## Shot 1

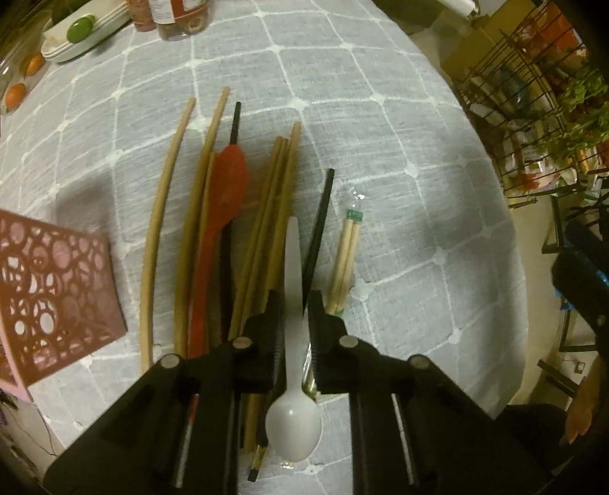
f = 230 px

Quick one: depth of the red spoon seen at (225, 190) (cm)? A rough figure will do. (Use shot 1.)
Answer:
12
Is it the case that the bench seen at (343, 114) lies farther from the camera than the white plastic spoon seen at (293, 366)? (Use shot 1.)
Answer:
yes
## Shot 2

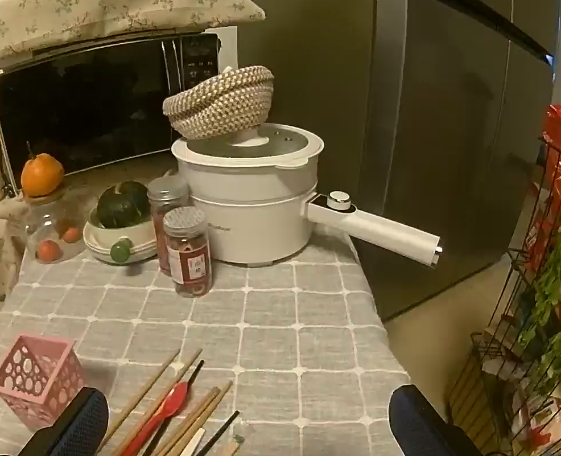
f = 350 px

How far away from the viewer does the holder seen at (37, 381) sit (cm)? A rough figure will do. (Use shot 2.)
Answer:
29
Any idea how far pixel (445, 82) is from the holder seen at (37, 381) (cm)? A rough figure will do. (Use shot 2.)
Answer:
79
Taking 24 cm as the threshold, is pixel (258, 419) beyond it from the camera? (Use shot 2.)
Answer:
yes
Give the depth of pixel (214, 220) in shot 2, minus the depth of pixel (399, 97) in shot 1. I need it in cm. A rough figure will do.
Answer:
33
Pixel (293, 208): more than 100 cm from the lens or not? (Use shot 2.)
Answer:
no
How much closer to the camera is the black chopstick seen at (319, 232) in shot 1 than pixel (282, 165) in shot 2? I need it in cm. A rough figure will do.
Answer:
31
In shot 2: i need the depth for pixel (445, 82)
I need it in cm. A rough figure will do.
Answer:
58
